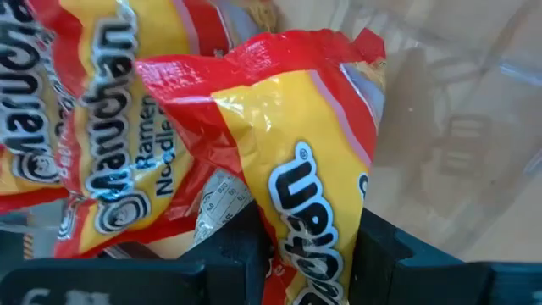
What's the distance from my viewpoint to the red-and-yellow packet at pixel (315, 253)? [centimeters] 7.1
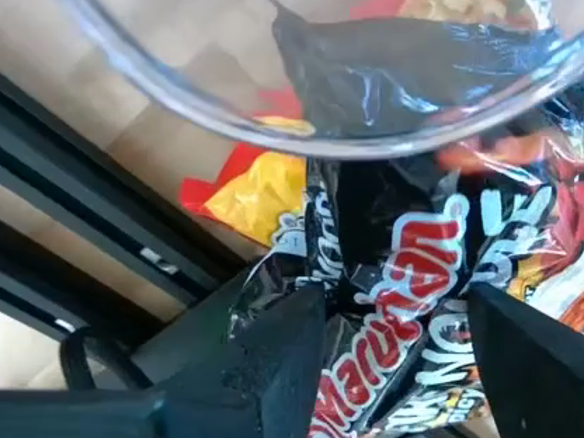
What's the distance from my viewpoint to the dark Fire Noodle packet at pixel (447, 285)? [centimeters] 9.8
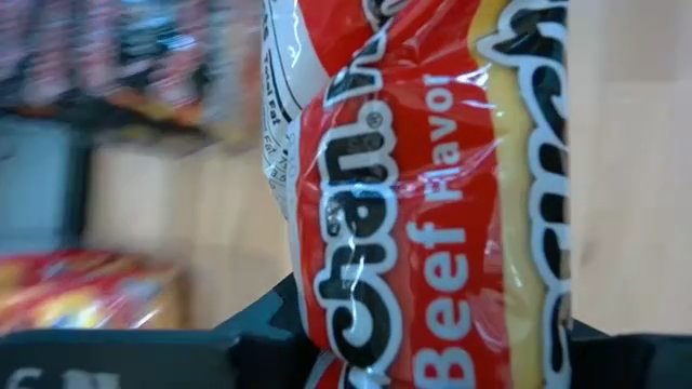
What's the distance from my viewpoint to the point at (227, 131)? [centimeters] 29.5
